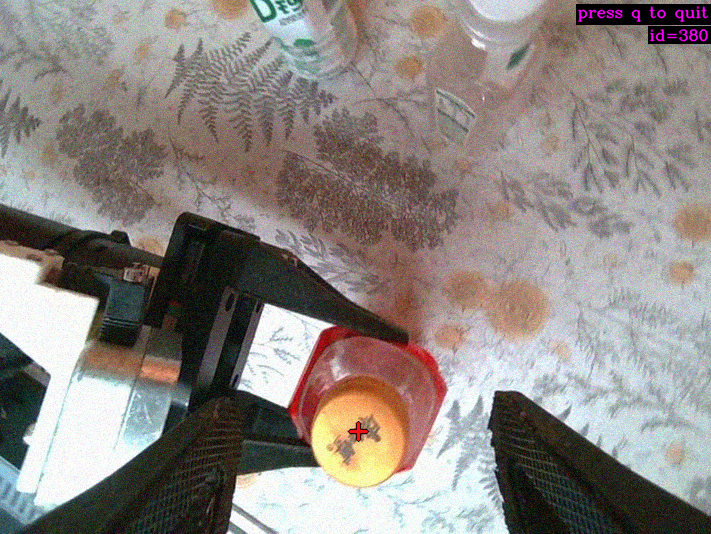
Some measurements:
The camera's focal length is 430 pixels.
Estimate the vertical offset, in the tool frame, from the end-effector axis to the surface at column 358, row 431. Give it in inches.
1.1 inches down.
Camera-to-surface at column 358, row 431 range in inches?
~5.0 inches.
